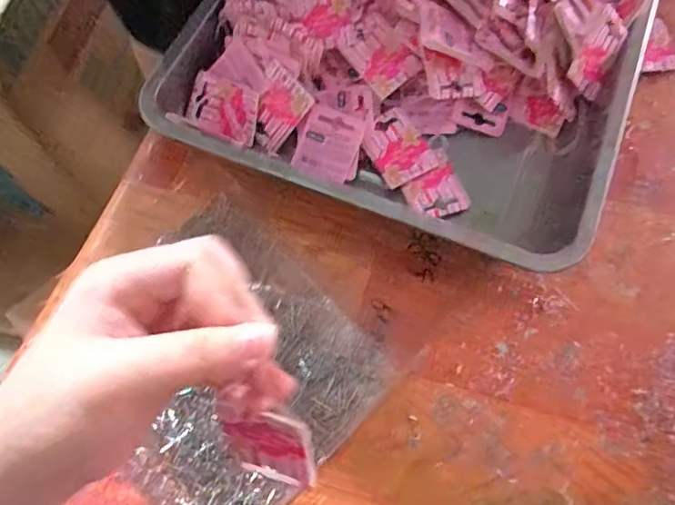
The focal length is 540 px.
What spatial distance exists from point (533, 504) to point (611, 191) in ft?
0.790

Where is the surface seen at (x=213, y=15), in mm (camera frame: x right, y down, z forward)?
(-102, -195, 446)

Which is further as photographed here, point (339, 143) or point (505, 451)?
point (339, 143)

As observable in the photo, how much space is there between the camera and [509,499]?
342mm

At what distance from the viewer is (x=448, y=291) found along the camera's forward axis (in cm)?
40.1

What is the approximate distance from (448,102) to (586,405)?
0.834ft

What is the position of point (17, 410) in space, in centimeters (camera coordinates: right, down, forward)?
(-12.2, 6.0, 20.7)

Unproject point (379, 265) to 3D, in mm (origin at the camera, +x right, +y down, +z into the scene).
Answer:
(32, 10, 408)

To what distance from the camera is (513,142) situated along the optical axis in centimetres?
44.8

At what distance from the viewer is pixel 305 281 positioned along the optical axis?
0.397 m

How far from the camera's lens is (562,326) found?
0.387 metres

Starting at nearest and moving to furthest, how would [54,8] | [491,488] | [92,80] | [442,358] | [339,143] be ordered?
[491,488], [442,358], [339,143], [54,8], [92,80]

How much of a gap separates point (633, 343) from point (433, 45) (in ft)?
0.859

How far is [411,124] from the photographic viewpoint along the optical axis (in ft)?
1.449

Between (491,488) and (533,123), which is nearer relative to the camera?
(491,488)

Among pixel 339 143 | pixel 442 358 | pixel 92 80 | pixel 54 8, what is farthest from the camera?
pixel 92 80

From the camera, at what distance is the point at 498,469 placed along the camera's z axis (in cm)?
34.9

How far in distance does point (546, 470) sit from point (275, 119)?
1.037ft

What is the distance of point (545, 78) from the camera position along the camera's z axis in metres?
0.423

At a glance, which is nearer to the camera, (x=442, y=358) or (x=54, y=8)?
(x=442, y=358)

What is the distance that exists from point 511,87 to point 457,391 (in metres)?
0.252

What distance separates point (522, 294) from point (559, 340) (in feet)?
0.132

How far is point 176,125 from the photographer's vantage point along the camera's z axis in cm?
40.9
